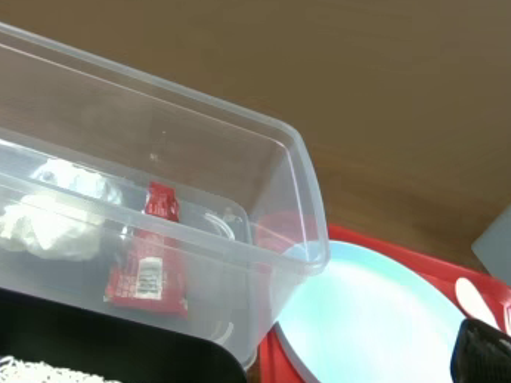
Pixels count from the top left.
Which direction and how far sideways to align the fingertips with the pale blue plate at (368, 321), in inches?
right 4.5 in
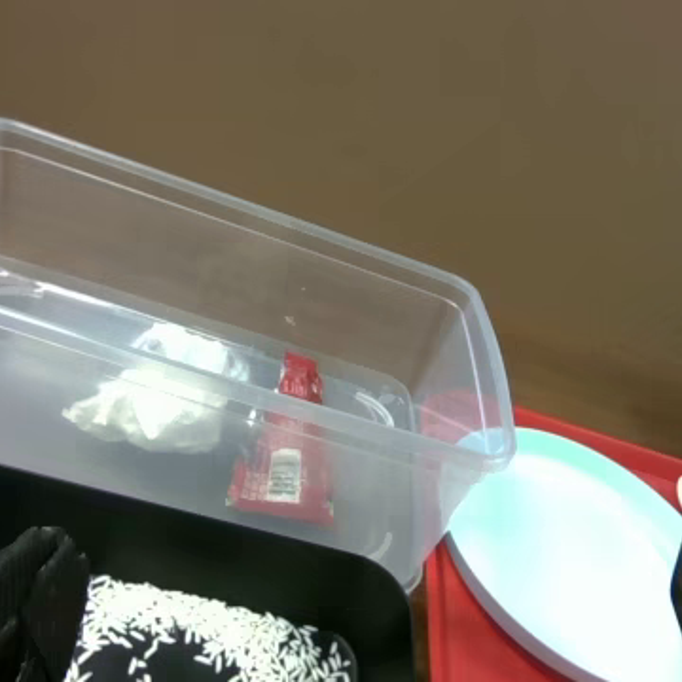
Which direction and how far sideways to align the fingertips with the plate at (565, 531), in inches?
right 4.5 in
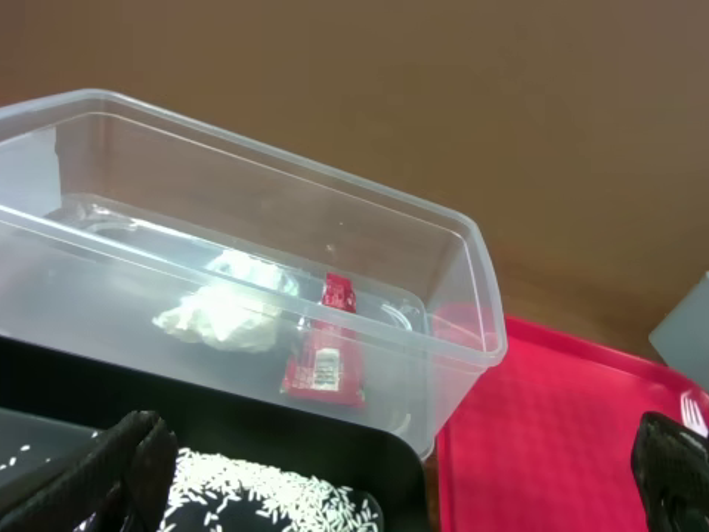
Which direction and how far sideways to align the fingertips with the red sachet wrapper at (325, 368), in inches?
left 1.7 in
